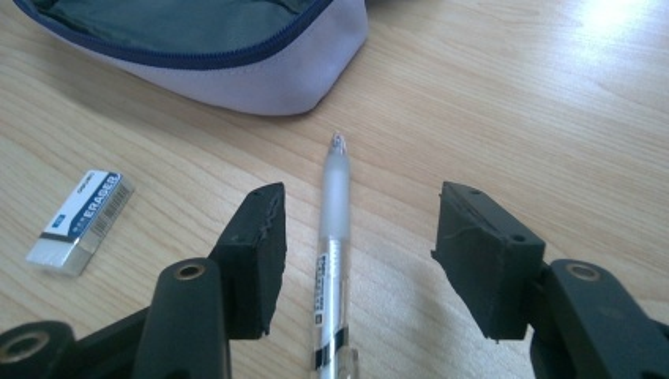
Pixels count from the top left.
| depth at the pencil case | 5 inches. |
